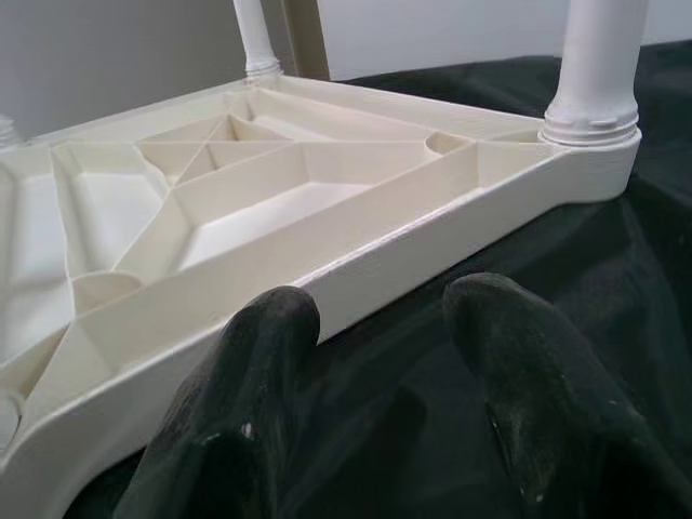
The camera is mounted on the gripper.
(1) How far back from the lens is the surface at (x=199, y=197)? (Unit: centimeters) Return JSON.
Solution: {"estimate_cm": 25.2}
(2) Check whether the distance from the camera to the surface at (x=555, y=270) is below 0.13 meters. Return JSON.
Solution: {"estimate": false}
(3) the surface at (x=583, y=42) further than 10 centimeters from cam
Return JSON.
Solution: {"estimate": true}
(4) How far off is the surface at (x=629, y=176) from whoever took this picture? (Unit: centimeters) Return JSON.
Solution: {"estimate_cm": 23.3}
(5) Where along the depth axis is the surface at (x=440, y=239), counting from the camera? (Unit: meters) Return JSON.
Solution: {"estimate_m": 0.173}
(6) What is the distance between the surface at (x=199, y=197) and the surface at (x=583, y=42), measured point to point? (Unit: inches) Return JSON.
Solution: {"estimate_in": 8.2}
